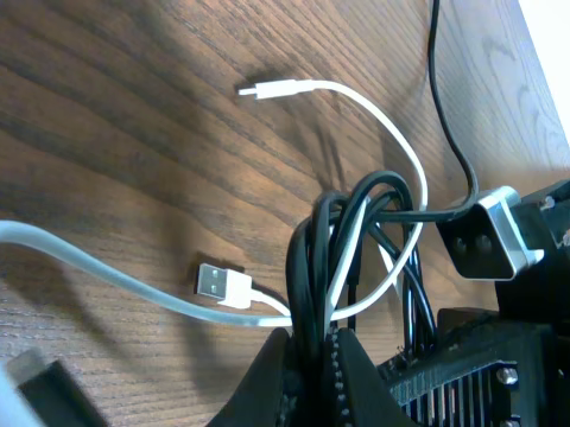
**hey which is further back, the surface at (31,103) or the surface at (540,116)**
The surface at (540,116) is the farther one.

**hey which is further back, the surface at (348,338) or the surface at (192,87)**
The surface at (192,87) is the farther one.

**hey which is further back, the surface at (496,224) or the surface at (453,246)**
The surface at (453,246) is the farther one.

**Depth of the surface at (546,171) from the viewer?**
About 617 mm from the camera.

